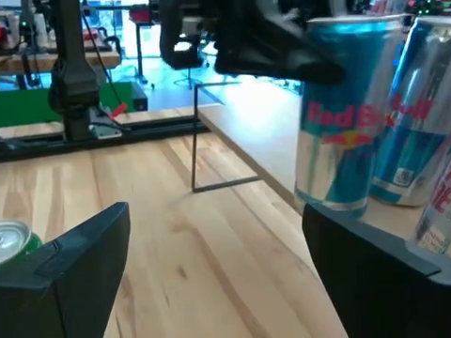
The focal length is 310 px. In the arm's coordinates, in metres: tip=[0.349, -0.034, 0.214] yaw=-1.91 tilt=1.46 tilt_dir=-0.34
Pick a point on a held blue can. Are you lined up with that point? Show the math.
Held blue can: pixel (343, 112)
Where the gripper would land if it went straight down: below the image
Offset right in the image: about 0.078 m
Offset up in the image: about 0.093 m
Image right, in the arm's axes = (cos(yaw), sin(yaw)) = (cos(-1.91), sin(-1.91)) = (-0.333, -0.943)
Image up, in the arm's axes = (-sin(yaw), cos(yaw)) = (0.943, -0.333)
Move = offset right * image right + offset up * image up = 0.078 * (-0.333, -0.943) + 0.093 * (0.943, -0.333) = (0.062, -0.105) m
New position = tip + move = (0.349, -0.034) + (0.062, -0.105) = (0.411, -0.139) m
Length of the move = sqrt(0.062^2 + (-0.105)^2) = 0.122 m
Lined up (within 0.02 m)? 0.122 >= 0.02, so no
